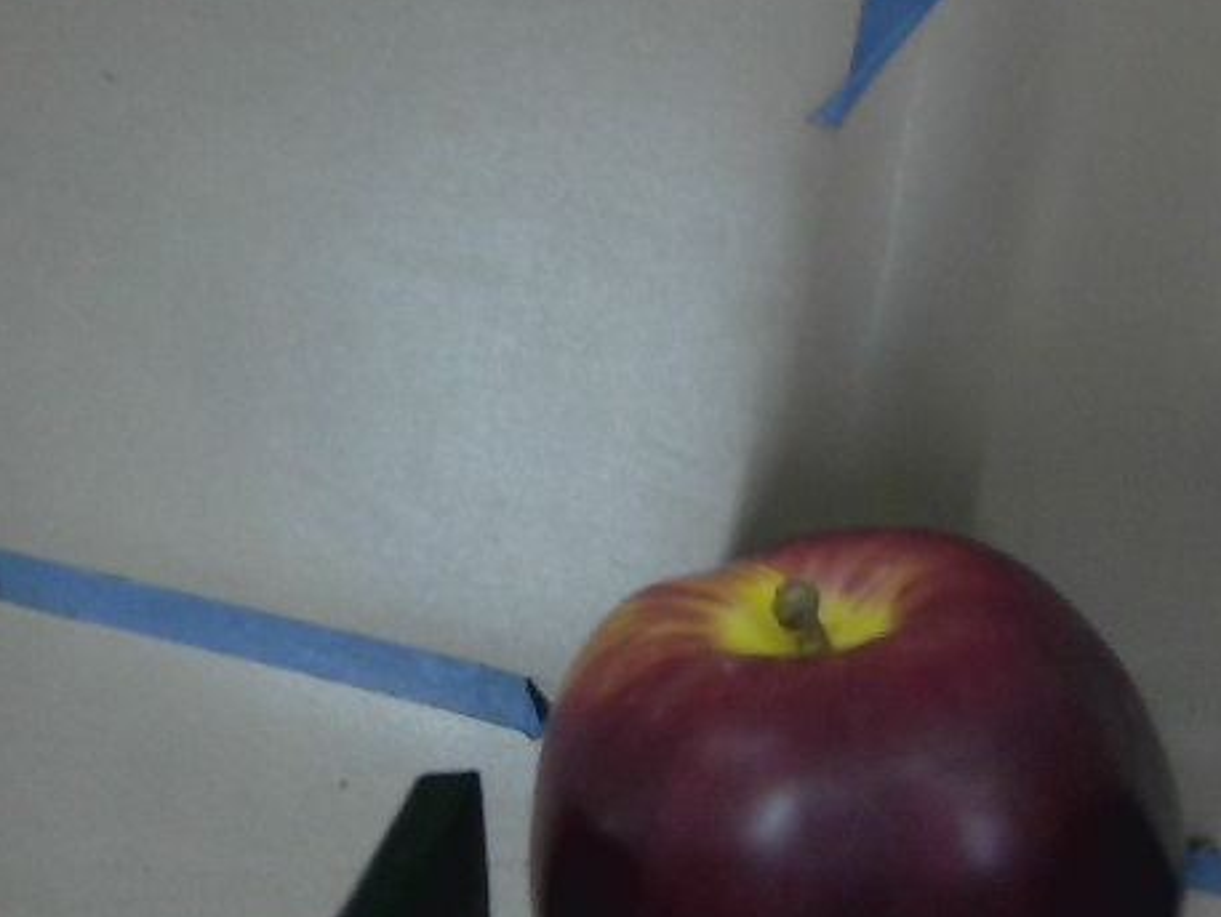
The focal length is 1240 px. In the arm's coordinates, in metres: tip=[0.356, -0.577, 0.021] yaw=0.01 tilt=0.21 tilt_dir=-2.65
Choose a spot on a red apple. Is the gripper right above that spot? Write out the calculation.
Red apple: pixel (897, 785)
Where the gripper would land: (875, 688)
Offset right in the picture ~ 0.007 m
Offset up in the picture ~ 0.020 m, ignoring height (the point only appears below the landing spot because of the viewpoint)
Picture right, in the arm's axes = (cos(yaw), sin(yaw)) = (cos(0.01), sin(0.01)) = (1.000, 0.010)
Picture up, in the arm's axes = (-sin(yaw), cos(yaw)) = (-0.010, 1.000)
Move = offset right * picture right + offset up * picture up = 0.007 * (1.000, 0.010) + 0.020 * (-0.010, 1.000) = (0.007, 0.020) m
New position = tip + move = (0.356, -0.577) + (0.007, 0.020) = (0.363, -0.557) m
Length of the move = sqrt(0.007**2 + 0.020**2) = 0.021 m
Lined up (within 0.02 m)? 0.021 >= 0.02, so no
